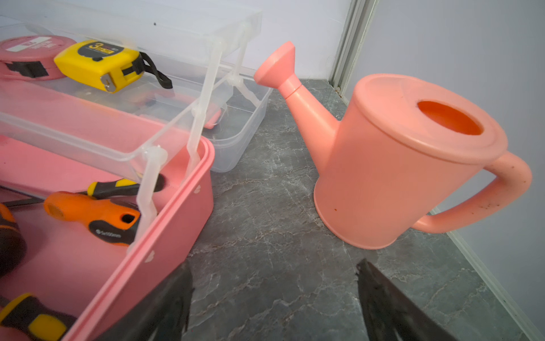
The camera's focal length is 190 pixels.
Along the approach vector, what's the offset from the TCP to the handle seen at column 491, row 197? 5.1 cm.
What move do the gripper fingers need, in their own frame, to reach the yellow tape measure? Left: 14.9 cm / up: 8.7 cm / forward: 12.2 cm.
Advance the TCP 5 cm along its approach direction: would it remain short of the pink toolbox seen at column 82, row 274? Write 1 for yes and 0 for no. 0
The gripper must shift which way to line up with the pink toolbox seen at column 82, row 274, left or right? Left.
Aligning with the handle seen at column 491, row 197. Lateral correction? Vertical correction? Right: 15.4 cm / up: 1.0 cm.
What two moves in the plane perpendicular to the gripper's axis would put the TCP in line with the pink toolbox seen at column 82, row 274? Left: 15.0 cm / down: 4.9 cm.
